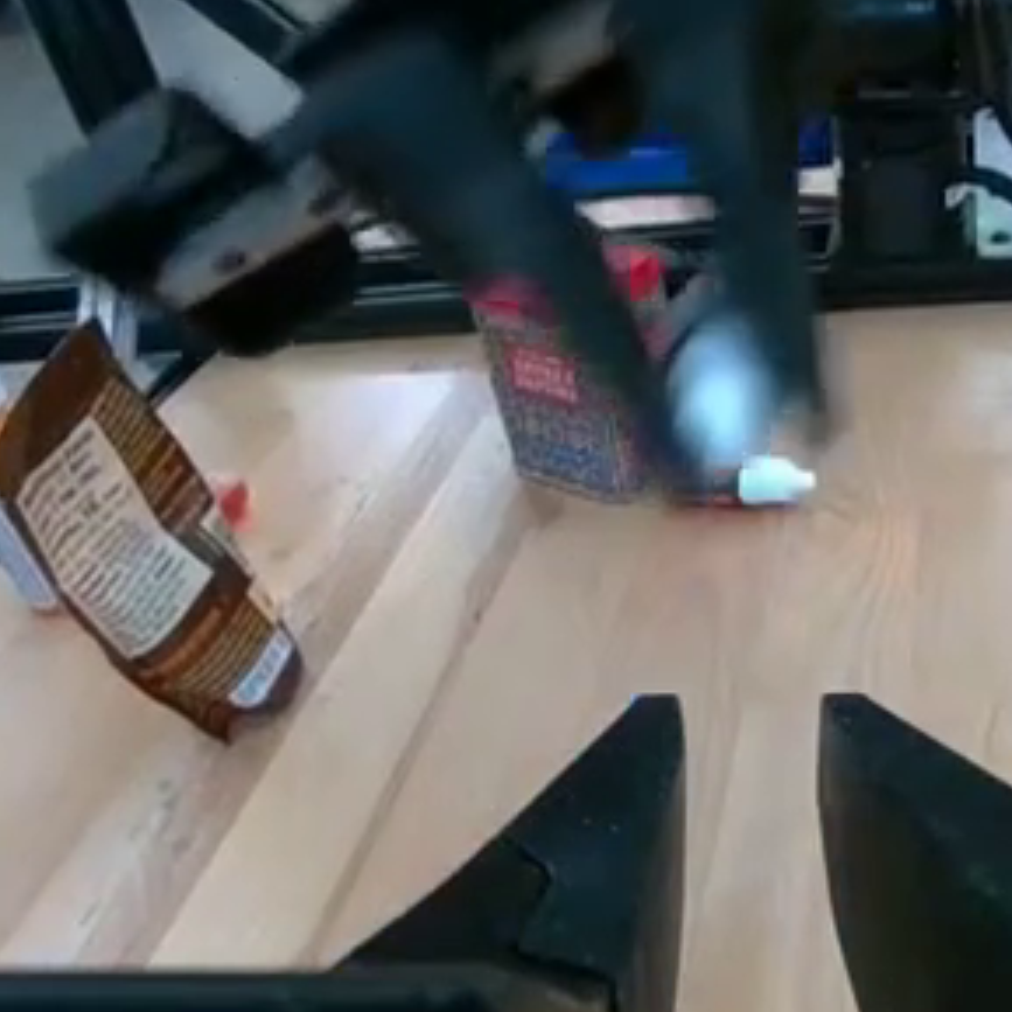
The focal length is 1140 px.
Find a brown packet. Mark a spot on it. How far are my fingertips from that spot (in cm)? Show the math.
Where the fingertips would meet: pixel (744, 740), depth ≈ 10.9 cm
Brown packet: pixel (113, 506), depth ≈ 32.3 cm
Forward = object depth - fingertip depth = 32.3 - 10.9 = 21.4 cm
Right of the fingertips ≈ -16.0 cm
Down from the fingertips ≈ -3.0 cm
Straight-line distance = √(forward² + right² + down²) = √(21.4² + (-16.0)² + (-3.0)²) = 26.9 cm
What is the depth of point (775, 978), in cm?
25.6
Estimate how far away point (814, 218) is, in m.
0.55
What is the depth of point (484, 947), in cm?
6.0
